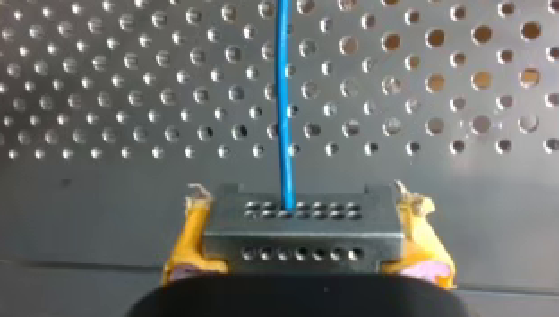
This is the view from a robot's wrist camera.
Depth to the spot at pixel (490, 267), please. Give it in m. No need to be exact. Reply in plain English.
In camera coordinates, the spot at pixel (490, 267) has a depth of 0.27 m.
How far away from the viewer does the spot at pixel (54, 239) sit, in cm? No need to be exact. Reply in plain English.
From the lens, the spot at pixel (54, 239) is about 37 cm away.
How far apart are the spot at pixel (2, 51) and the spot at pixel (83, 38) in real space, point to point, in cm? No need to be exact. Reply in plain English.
The 3D distance between the spot at pixel (2, 51) and the spot at pixel (83, 38) comes to 6 cm.
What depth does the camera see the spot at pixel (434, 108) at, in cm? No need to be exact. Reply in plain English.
The distance between the lens and the spot at pixel (434, 108) is 27 cm.
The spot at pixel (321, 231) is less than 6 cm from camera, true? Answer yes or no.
No
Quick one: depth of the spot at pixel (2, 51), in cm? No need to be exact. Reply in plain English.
The range from the camera to the spot at pixel (2, 51) is 35 cm.
